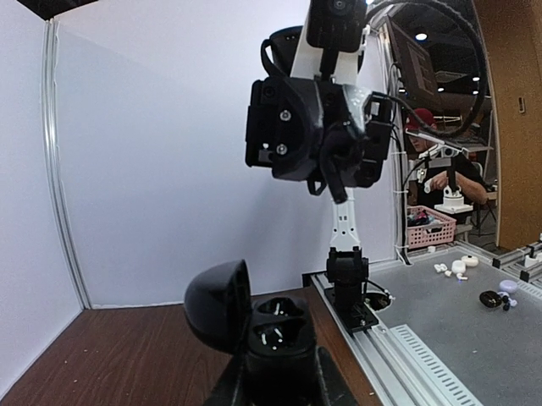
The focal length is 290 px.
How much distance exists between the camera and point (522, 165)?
6.489 feet

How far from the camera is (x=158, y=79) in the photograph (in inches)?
27.09

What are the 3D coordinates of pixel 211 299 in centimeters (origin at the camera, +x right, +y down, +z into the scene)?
(-2.0, 2.6, 8.0)

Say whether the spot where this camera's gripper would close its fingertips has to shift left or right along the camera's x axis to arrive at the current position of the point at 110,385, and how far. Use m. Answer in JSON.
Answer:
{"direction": "left", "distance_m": 0.310}

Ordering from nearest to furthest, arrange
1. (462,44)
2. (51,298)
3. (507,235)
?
(51,298)
(507,235)
(462,44)

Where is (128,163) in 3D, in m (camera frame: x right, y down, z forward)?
(-0.419, -0.134, 0.715)

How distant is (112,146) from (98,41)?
1.130ft

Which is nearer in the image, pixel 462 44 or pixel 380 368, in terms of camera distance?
pixel 380 368

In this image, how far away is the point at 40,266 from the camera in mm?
578

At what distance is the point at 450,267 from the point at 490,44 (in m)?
2.818

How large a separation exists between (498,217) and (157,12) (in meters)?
3.320

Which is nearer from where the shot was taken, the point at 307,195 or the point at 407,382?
the point at 407,382

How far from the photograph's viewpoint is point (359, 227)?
81.5 cm

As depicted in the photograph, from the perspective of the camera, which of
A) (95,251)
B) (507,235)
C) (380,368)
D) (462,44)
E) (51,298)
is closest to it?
(380,368)

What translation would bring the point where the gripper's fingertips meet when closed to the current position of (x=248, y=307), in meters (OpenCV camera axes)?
(-0.011, -0.020, 0.002)

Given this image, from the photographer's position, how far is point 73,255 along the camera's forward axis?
725mm

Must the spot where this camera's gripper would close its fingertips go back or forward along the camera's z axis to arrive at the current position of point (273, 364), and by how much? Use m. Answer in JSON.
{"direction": "back", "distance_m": 0.025}

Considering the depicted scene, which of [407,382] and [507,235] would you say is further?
[507,235]

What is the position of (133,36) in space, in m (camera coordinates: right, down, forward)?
(-0.425, -0.513, 0.655)

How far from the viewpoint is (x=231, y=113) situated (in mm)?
724

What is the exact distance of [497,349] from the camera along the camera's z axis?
0.355 meters

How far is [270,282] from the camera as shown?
2.656 ft

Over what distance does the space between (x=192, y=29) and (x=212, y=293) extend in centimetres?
83.2

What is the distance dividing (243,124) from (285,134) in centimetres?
60.1

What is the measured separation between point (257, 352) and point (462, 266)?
0.786 meters

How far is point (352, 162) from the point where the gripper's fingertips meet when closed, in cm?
8.1

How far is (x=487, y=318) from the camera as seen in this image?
17.57 inches
